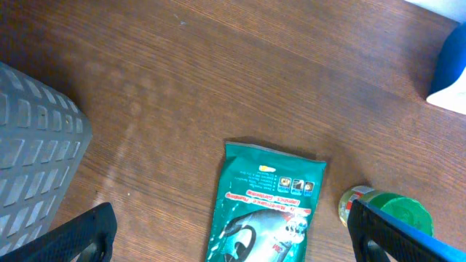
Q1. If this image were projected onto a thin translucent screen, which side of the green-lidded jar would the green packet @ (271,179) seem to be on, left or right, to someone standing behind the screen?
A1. right

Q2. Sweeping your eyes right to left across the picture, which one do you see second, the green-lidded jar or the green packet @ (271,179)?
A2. the green packet

